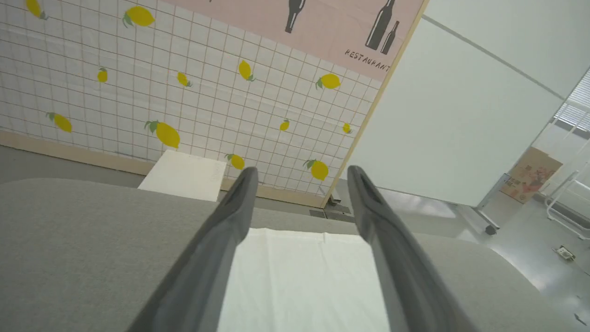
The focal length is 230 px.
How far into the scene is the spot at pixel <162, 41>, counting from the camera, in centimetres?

63.0 cm

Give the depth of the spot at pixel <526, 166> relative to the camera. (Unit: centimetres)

216.9 cm

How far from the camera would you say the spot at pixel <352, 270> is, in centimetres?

36.3 cm

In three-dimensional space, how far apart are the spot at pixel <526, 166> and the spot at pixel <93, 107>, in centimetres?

326.0 cm

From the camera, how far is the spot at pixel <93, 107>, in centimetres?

70.0 cm

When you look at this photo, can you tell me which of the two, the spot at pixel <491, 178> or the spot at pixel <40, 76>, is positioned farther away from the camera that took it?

the spot at pixel <491, 178>

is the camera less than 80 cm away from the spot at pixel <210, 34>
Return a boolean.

true

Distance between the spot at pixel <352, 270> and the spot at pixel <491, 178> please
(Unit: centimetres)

151.4 cm

